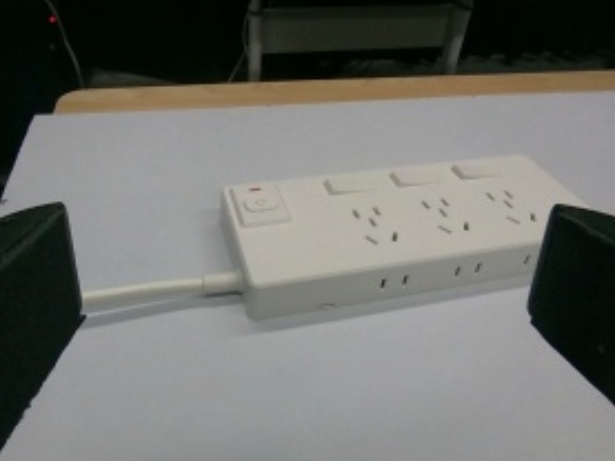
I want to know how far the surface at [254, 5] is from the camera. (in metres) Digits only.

1.738

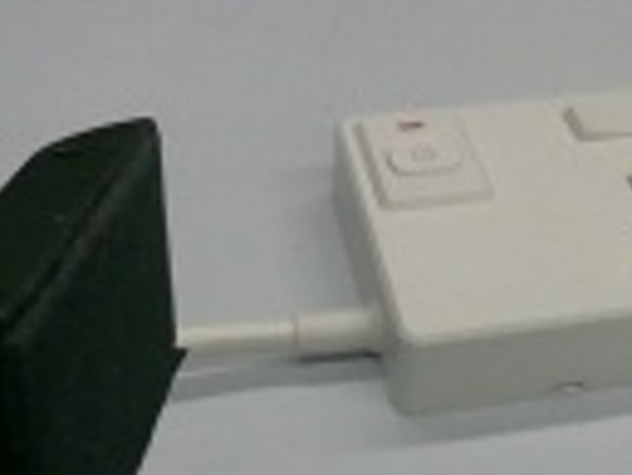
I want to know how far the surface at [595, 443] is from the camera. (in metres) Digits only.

0.241

